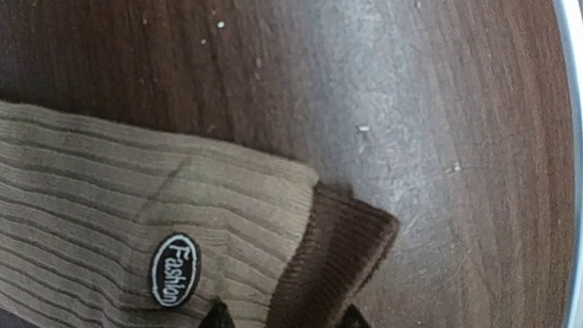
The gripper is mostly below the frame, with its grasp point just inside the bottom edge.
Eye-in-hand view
Vertical offset of the oval label w.r.t. gripper axis, end-effector frame.
1.4 centimetres up
The gripper should point straight at the tan sock located at (55, 207). How far must it move in each in-plane direction?
a) 7.0 centimetres to the left; 2.8 centimetres up
b) 7.0 centimetres to the left; 2.8 centimetres down
c) 7.0 centimetres to the right; 2.8 centimetres down
d) 7.0 centimetres to the right; 2.8 centimetres up
a)
Sideways adjustment for the oval label?
a) 3.0 centimetres to the right
b) 3.0 centimetres to the left
b)
Along the gripper's pointing direction, how far is the fingertip plane from the tan sock located at (55, 207)?
a) 1.3 centimetres
b) 2.7 centimetres
c) 5.5 centimetres
a)
